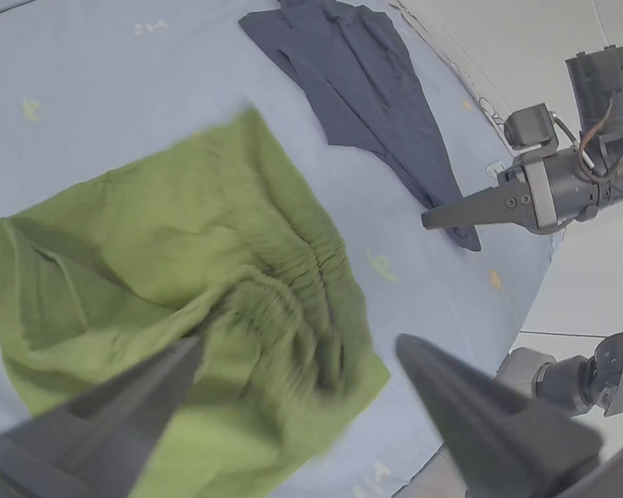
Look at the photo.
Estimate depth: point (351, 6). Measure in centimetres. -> 43.6 cm from the camera.
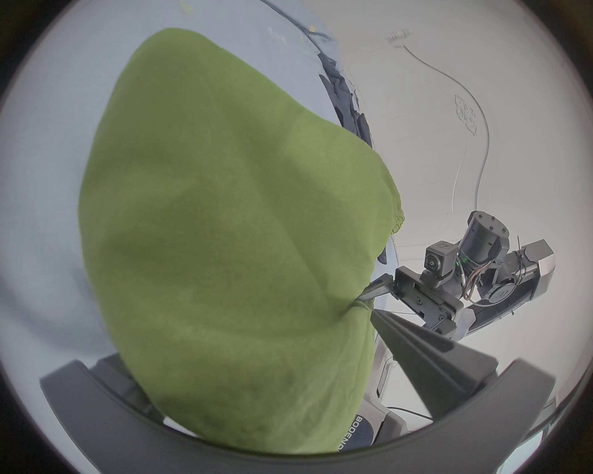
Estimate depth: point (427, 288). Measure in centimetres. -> 14.8 cm from the camera.
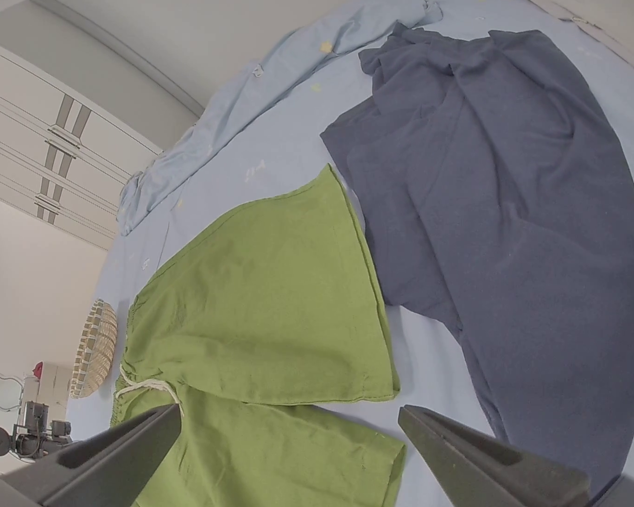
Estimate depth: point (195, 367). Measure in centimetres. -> 22.7 cm from the camera.
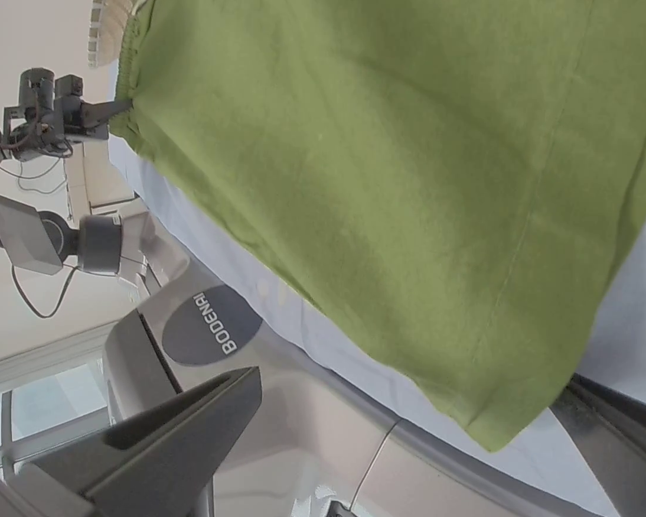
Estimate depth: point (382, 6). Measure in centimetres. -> 7.4 cm from the camera.
